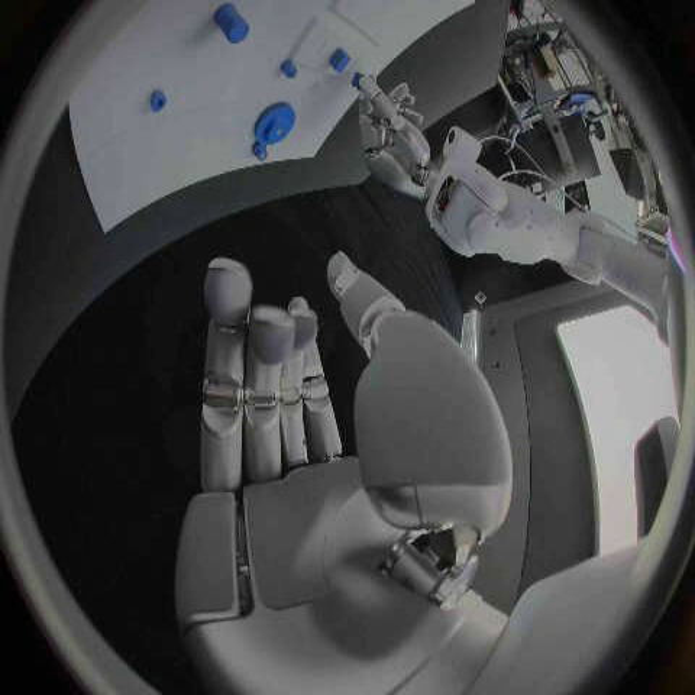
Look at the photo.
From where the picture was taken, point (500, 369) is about 161.3 centimeters away.
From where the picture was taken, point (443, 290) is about 216.8 centimeters away.
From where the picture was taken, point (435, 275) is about 199.8 centimeters away.
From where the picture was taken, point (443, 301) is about 212.2 centimeters away.
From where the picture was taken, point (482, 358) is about 191.3 centimeters away.
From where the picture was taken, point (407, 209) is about 168.3 centimeters away.
